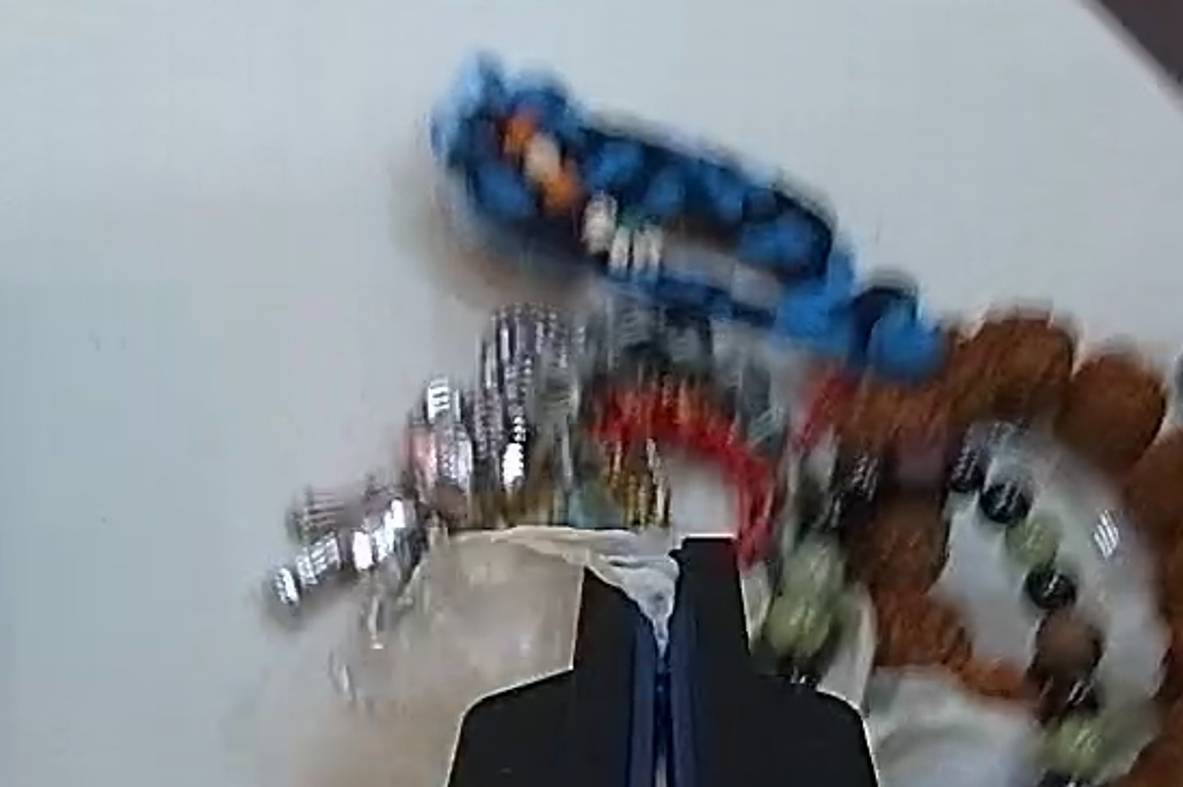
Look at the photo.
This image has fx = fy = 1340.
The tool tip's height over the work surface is 0.047 m.
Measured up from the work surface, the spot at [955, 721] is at 0.020 m.
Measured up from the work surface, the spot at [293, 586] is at 0.000 m.
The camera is 0.163 m above the work surface.
